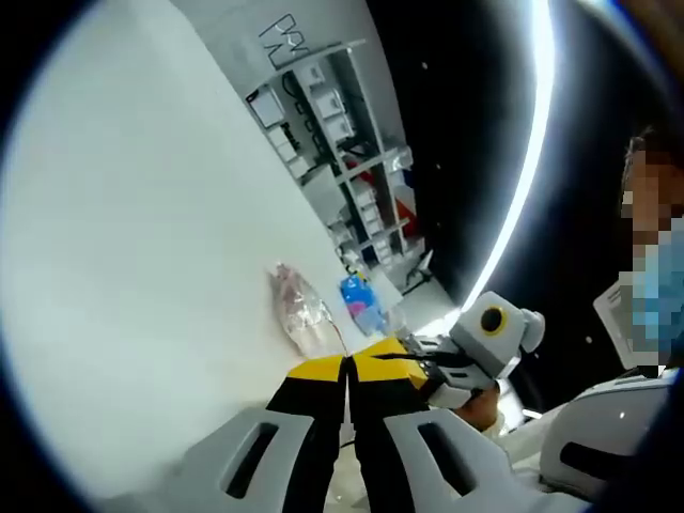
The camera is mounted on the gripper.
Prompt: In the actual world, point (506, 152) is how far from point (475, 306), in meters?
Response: 2.903 meters.

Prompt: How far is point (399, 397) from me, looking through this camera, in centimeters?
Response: 6.9 centimeters.

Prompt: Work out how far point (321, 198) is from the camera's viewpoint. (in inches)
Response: 69.5 inches.

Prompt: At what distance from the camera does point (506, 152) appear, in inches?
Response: 80.1 inches.

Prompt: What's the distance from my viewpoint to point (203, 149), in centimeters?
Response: 17.9 centimeters.

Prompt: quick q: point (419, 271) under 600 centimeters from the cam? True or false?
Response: True.

